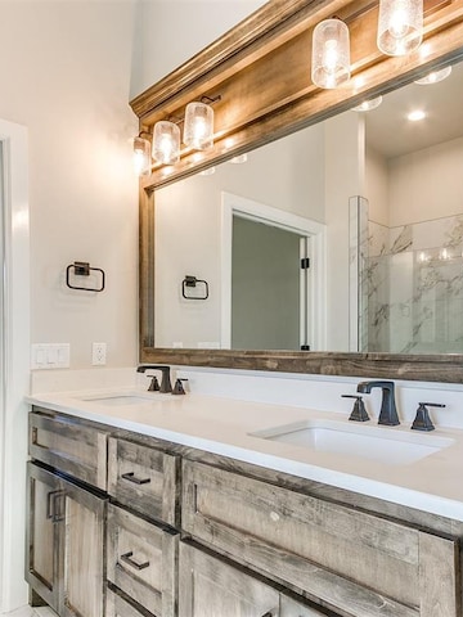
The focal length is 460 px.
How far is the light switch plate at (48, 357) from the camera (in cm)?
209.0
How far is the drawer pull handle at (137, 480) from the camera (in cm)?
139.3
